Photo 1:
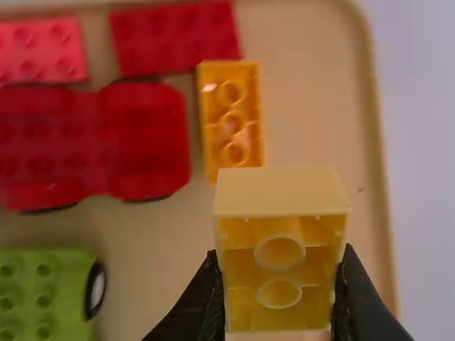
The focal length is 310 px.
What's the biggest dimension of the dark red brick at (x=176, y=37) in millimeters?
63
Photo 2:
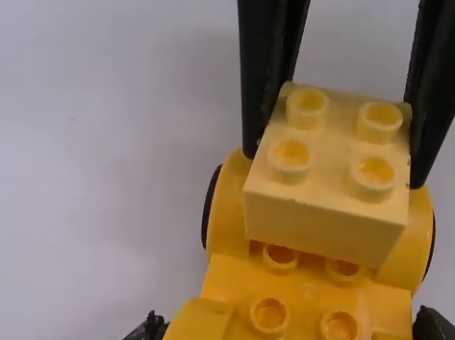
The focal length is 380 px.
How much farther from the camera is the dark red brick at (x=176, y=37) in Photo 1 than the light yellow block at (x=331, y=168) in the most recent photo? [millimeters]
77
